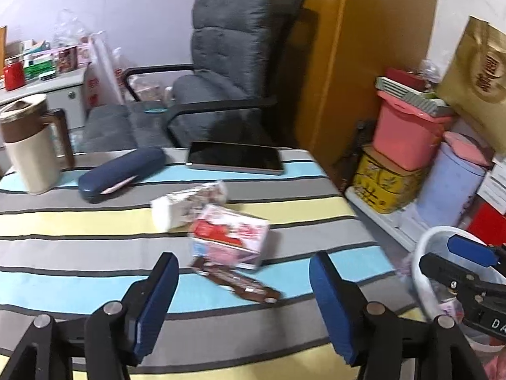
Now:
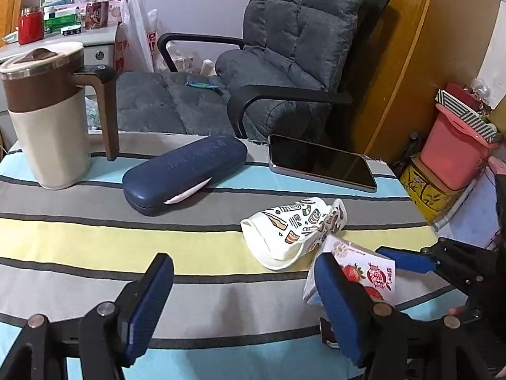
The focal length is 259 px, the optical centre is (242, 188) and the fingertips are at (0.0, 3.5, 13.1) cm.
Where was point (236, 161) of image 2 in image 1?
[155, 163]
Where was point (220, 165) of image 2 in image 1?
[141, 166]
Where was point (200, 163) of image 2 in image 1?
[127, 166]
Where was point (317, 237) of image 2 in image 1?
[192, 206]
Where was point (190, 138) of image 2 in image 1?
[127, 151]
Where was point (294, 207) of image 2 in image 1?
[191, 190]
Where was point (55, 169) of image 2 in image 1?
[35, 180]
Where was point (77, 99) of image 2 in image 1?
[45, 132]
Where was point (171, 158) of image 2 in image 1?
[108, 165]
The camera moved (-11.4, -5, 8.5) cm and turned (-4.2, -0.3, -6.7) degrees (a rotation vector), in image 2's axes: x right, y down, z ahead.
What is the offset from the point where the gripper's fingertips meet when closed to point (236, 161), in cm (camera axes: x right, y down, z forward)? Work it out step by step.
Match in image 1: (155, 163)
Lens distortion: small
With the camera's turn undone = (155, 163) rotated by (4.2, 0.3, 6.7) degrees = (160, 134)
Shift in x = 160 − 236 = -76 px
Pixels from centre = 160 − 242 = -82 px
Depth = (focal length × move right − pixels from centre × move ahead) ÷ shift = (259 × (-11.4) − (-82) × 8.5) ÷ (-76) = (-2952.6 − (-697)) ÷ (-76) = -2255.6 ÷ (-76) = 29.7 cm
Right of the camera = (x − centre x) × depth ÷ focal length = (236 − 242) × 29.7 ÷ 259 = -0.7 cm
Down from the camera = (y − centre y) × depth ÷ focal length = (161 − 188) × 29.7 ÷ 259 = -3.1 cm
From the fingertips = (right, down, depth) − fingertips = (-0.7, -3.1, 29.7) − (0.0, 3.5, 13.1) = (-0.7, -6.6, 16.6) cm
Between the fingers? no
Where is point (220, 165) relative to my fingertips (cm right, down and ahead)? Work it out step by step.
Match in image 1: (141, 166)
Lens distortion: too large to triangulate
Depth by eye ≈ 26.8 cm
Right of the camera = (x − centre x) × depth ÷ focal length = (220 − 242) × 26.8 ÷ 259 = -2.3 cm
Down from the camera = (y − centre y) × depth ÷ focal length = (165 − 188) × 26.8 ÷ 259 = -2.4 cm
From the fingertips = (right, down, depth) − fingertips = (-2.3, -2.4, 26.8) − (0.0, 3.5, 13.1) = (-2.3, -5.9, 13.7) cm
Between the fingers? no
